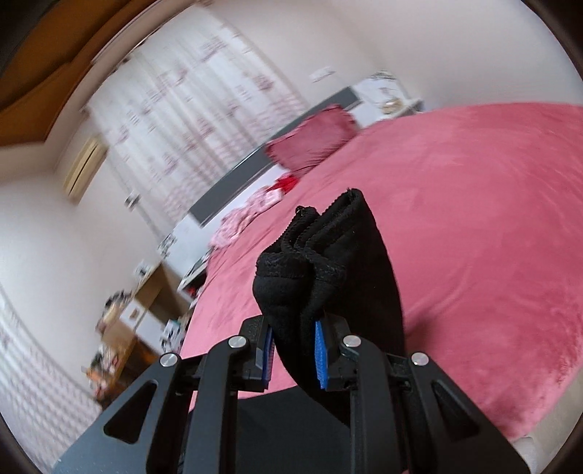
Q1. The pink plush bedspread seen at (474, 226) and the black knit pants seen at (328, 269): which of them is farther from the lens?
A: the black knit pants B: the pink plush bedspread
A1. B

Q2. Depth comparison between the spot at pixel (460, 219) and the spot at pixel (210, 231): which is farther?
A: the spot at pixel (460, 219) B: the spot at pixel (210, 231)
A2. B

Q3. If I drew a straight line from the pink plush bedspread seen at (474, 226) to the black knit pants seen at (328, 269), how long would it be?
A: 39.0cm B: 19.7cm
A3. A

